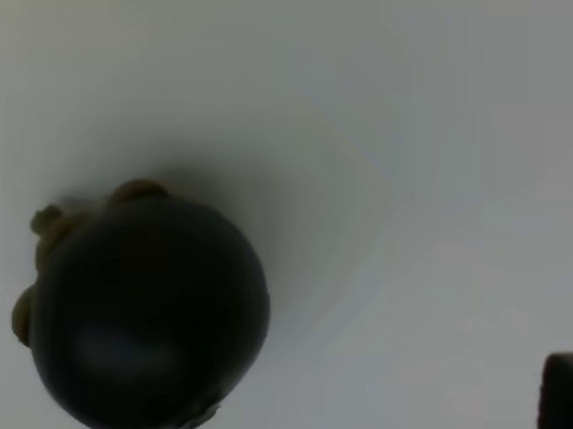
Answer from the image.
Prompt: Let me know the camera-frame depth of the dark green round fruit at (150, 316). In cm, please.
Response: around 21.2 cm

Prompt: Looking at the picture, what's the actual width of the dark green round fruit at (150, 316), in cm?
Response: around 5.8 cm

